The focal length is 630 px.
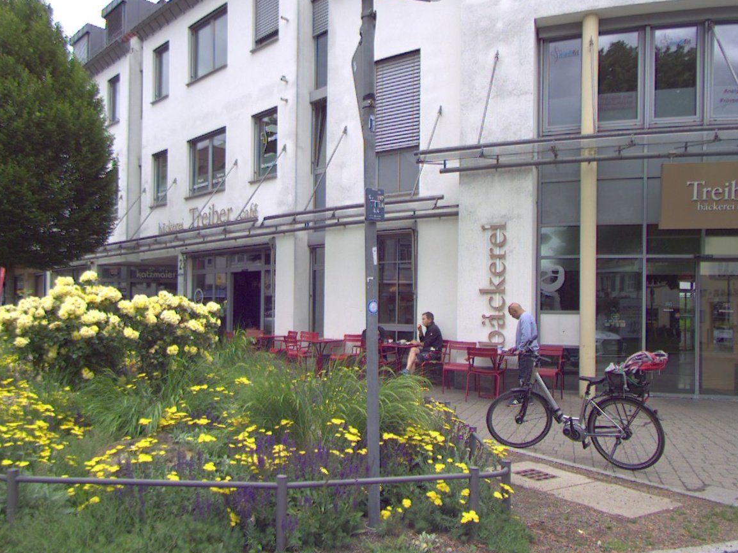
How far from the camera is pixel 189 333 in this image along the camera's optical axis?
23.6 feet

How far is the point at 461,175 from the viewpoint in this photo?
11.6 meters

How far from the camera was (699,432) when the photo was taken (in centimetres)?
796

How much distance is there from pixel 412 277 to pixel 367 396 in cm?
778

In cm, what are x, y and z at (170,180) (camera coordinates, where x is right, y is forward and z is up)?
(-594, 1839, 274)

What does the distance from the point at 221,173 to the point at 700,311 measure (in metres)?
11.4

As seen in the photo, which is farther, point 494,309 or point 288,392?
point 494,309

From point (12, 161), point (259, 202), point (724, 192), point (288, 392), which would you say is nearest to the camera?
point (288, 392)

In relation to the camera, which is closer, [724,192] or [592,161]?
[724,192]

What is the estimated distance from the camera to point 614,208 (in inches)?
443

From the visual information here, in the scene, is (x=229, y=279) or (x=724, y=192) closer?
(x=724, y=192)

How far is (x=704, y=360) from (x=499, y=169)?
5.59 m

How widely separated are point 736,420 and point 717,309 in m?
4.44

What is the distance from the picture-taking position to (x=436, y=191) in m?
10.7

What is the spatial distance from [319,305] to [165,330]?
6.68 metres

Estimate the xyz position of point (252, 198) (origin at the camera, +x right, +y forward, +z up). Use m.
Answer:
(-2.92, 15.46, 1.86)

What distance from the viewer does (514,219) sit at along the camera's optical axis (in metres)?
11.2

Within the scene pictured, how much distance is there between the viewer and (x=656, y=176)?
1044cm

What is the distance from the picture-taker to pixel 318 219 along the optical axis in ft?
44.7

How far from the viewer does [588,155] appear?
10.8 m

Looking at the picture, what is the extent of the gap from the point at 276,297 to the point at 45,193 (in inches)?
277

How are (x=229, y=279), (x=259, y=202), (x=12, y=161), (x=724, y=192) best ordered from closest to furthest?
(x=724, y=192)
(x=12, y=161)
(x=259, y=202)
(x=229, y=279)

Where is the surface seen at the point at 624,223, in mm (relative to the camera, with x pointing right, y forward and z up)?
(4310, 11194, 856)
